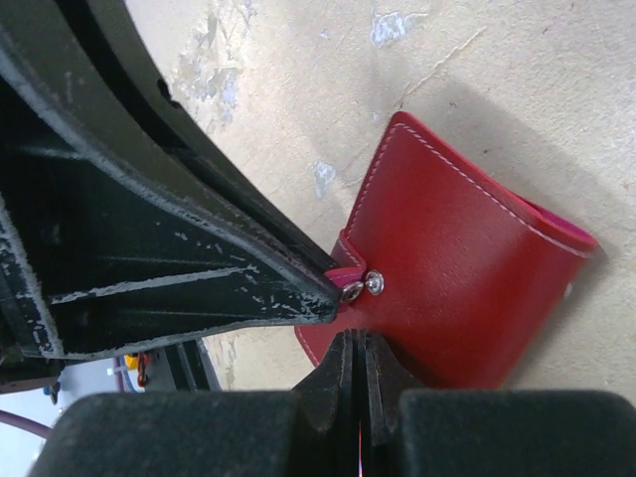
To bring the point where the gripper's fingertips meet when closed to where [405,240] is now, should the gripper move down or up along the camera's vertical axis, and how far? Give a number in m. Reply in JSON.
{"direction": "up", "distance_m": 0.027}

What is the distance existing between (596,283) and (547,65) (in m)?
0.065

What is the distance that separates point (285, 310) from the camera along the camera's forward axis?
0.140m

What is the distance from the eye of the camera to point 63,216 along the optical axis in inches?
4.50

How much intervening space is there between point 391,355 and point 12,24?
0.102 metres

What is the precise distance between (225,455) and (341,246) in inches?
4.88

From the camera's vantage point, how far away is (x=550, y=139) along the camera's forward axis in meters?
0.120

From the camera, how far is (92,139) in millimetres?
92

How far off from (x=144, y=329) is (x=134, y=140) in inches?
2.30

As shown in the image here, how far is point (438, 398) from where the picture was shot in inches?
1.32

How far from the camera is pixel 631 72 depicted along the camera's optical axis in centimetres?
10.2

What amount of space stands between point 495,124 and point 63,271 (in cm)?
13.1

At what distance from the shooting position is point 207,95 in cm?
30.2

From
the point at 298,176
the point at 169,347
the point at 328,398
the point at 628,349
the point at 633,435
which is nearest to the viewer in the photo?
the point at 633,435

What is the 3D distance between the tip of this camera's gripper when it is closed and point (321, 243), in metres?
0.068

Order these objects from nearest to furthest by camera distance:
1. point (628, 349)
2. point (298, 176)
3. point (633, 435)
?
point (633, 435) < point (628, 349) < point (298, 176)

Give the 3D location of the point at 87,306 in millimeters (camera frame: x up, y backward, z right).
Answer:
(-19, -130, -65)

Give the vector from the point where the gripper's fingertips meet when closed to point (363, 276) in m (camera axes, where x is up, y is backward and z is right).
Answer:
(0.015, 0.000, 0.000)

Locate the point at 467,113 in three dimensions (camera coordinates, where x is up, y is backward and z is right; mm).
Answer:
(42, -142, 51)

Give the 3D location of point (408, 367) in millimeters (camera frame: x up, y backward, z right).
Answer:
(-42, -136, 30)

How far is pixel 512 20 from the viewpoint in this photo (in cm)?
12.8

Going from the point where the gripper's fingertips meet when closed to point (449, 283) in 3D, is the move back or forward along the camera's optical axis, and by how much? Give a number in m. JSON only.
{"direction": "back", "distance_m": 0.024}

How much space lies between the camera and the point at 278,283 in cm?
13.3

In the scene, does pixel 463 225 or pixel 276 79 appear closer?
pixel 463 225

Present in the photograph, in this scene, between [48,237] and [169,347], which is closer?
[48,237]

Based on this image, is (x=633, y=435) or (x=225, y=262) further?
(x=225, y=262)

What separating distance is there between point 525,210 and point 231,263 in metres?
0.082
